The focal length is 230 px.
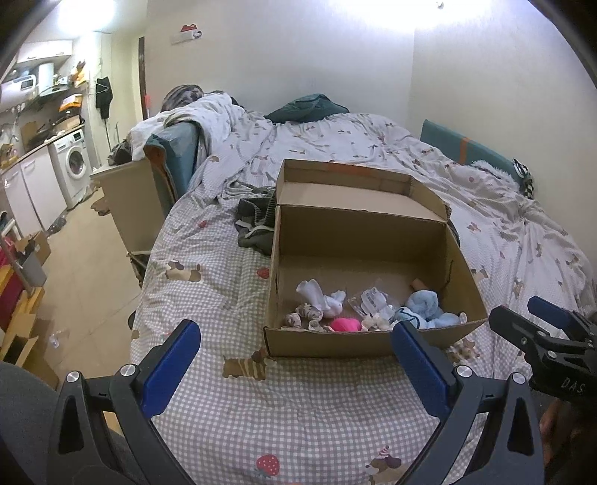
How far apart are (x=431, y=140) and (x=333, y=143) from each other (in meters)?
0.804

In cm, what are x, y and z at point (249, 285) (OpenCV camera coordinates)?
(-7.5, 5.1, 36.1)

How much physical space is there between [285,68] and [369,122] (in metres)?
0.719

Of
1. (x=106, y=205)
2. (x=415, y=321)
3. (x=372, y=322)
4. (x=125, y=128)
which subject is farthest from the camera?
(x=125, y=128)

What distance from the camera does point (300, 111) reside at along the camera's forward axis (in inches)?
50.79

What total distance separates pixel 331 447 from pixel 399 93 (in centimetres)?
211.6

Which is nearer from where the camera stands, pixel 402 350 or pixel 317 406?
pixel 402 350

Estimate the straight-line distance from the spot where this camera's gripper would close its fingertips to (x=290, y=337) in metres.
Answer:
0.097

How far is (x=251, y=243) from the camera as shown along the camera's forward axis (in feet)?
1.404

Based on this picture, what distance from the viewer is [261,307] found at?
0.329 m

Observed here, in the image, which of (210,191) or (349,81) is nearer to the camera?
(210,191)

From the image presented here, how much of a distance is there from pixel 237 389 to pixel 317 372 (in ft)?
0.330

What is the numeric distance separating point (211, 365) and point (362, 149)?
113.9 centimetres

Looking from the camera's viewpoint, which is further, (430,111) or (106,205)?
(106,205)

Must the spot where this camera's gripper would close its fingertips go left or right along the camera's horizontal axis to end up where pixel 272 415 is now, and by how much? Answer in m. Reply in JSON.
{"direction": "left", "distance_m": 0.025}

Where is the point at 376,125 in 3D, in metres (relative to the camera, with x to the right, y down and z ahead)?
(0.522, -0.839, 1.264)

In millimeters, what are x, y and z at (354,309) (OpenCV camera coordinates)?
(86, 83, 327)

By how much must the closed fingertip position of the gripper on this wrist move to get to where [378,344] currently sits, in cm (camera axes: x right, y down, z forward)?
(9.2, 6.6, 10.0)

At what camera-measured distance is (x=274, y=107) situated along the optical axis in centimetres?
140.6

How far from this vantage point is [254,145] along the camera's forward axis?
2.894ft

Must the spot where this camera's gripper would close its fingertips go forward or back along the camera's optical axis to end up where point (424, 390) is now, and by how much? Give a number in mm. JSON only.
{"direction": "back", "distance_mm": 60}

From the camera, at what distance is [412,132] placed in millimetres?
1521

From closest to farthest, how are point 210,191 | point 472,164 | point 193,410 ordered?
point 193,410 < point 210,191 < point 472,164

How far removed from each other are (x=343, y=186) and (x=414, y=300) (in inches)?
10.61

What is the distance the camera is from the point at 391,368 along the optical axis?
258 millimetres

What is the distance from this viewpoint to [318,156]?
36.30 inches

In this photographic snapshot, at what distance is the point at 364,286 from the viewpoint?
359 millimetres
